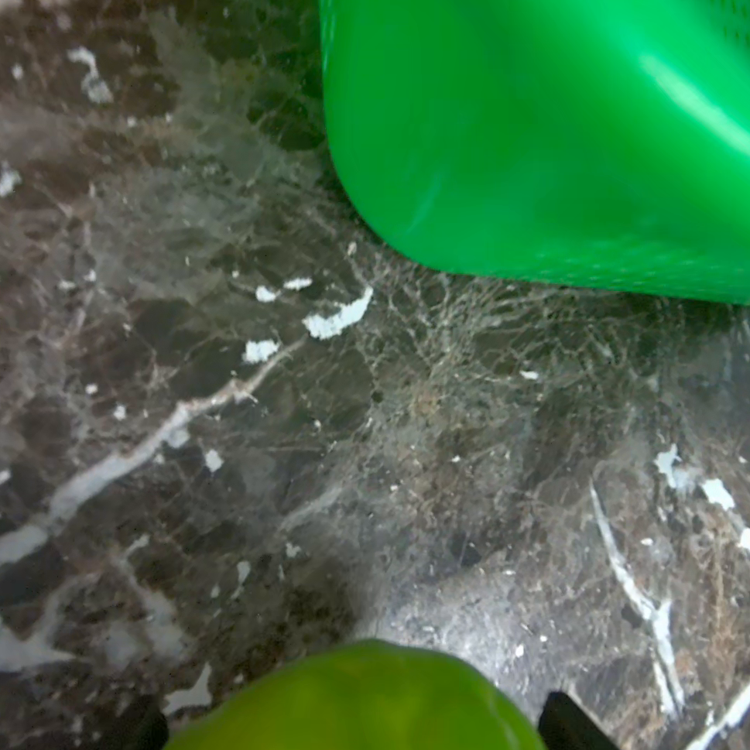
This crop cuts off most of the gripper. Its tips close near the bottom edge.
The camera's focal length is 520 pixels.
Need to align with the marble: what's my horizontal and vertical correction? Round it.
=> The horizontal and vertical correction to target the marble is 6 cm to the left and 4 cm up.
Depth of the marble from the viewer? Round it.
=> The marble lies at roughly 11 cm from the camera.
